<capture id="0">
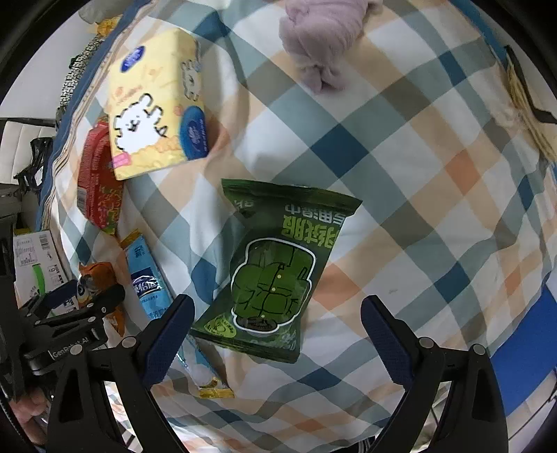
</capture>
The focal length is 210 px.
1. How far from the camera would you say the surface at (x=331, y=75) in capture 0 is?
Estimated at 10.6 centimeters.
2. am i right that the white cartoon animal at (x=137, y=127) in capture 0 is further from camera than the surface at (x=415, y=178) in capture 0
no
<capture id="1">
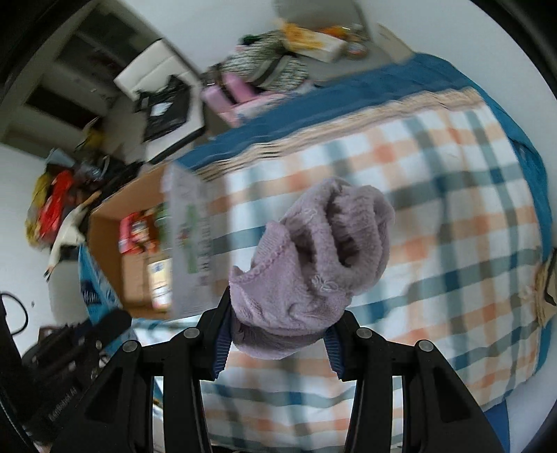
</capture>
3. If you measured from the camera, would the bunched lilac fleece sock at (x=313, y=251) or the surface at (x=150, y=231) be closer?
That would be the bunched lilac fleece sock at (x=313, y=251).
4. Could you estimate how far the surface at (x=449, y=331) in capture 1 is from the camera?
The surface at (x=449, y=331) in capture 1 sits about 21.8 centimeters away.
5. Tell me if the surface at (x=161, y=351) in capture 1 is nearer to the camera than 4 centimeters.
no
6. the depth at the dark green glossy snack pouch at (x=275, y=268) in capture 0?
12.7 centimeters from the camera.
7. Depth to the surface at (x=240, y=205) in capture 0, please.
12.5 centimeters or so.
